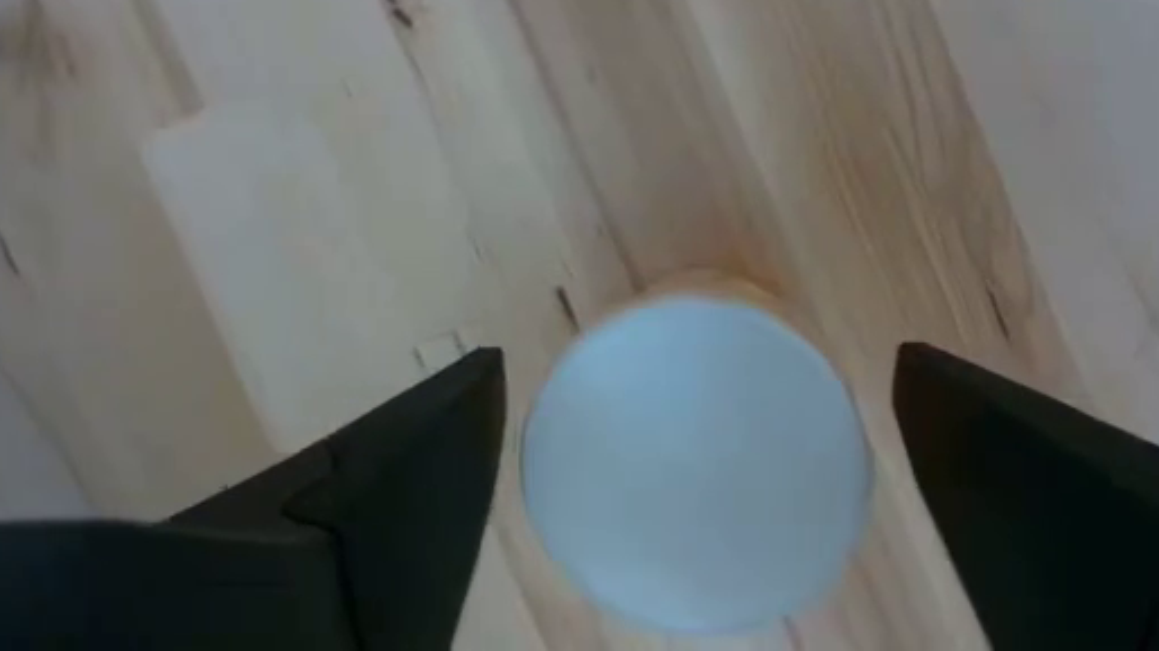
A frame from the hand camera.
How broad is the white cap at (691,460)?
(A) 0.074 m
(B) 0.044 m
(B) 0.044 m
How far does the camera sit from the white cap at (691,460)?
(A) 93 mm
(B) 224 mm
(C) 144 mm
(A) 93 mm
